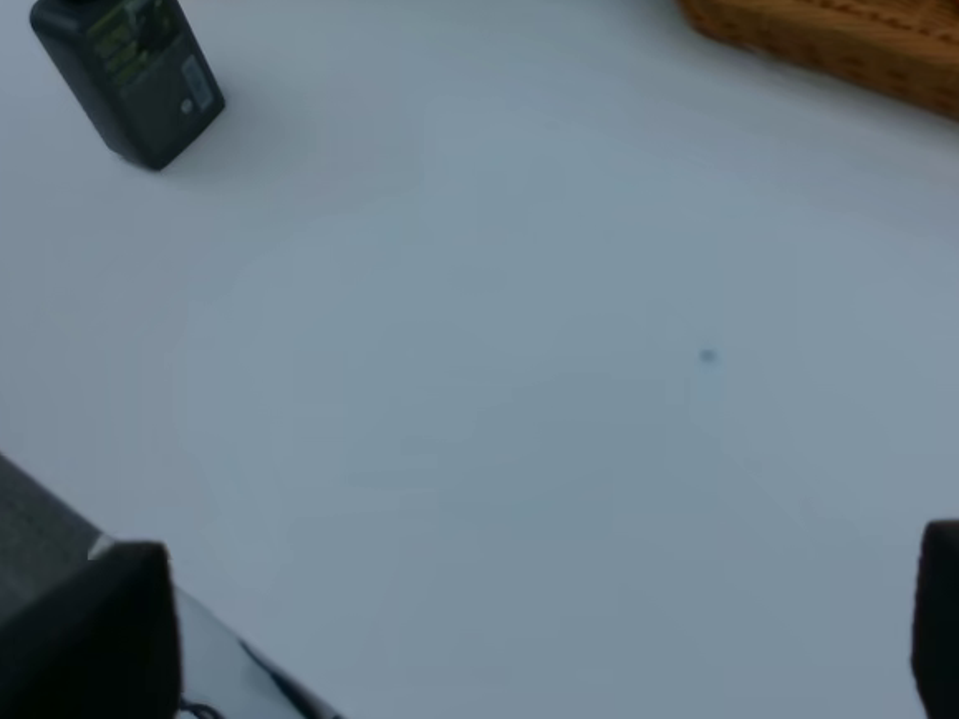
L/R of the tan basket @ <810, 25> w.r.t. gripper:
right
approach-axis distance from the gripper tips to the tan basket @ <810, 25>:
0.404 meters
